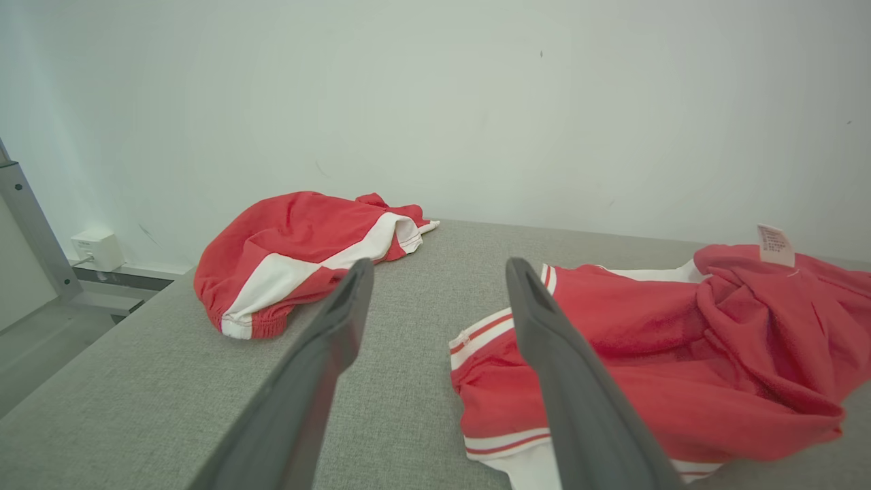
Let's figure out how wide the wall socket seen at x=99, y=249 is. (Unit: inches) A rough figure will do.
around 4 inches

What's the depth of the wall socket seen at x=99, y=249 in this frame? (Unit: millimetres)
around 755 millimetres

